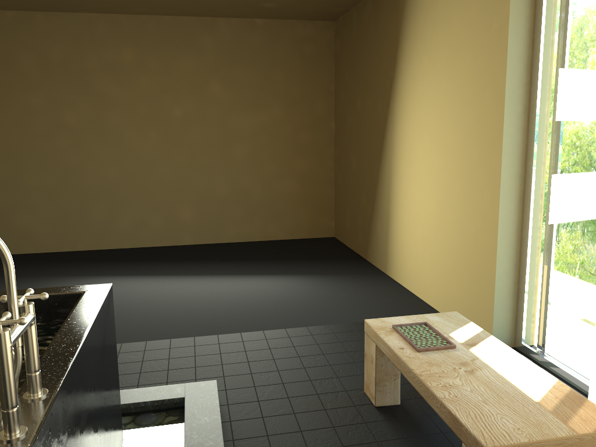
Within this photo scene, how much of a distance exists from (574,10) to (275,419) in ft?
8.33

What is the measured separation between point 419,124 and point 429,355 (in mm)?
2318

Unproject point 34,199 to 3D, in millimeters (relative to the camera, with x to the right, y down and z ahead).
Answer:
(-2994, -185, 5854)

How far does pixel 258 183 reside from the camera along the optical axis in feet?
20.9

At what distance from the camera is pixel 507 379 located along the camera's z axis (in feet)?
6.54

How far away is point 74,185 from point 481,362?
202 inches

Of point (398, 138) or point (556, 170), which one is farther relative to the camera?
point (398, 138)

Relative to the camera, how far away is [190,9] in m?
5.53

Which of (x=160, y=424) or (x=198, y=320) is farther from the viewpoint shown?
(x=198, y=320)

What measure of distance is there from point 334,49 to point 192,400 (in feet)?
16.0

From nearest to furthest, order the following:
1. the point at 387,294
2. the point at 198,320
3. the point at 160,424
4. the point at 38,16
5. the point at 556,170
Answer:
the point at 160,424
the point at 556,170
the point at 198,320
the point at 387,294
the point at 38,16

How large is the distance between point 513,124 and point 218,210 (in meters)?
4.01

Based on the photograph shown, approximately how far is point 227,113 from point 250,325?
323 centimetres

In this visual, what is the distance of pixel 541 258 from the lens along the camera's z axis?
2977 mm

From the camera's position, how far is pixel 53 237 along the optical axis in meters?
5.96

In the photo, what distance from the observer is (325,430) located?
7.77 feet

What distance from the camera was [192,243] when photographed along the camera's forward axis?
6303mm

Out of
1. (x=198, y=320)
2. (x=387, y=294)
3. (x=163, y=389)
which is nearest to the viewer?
(x=163, y=389)

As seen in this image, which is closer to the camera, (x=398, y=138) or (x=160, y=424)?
(x=160, y=424)

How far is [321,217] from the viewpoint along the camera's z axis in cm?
659

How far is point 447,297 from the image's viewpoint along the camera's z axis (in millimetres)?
3752

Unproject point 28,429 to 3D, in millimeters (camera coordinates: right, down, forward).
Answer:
(-562, 446, 1077)

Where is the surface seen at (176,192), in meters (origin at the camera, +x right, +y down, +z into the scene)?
(-1.45, -0.28, 6.17)
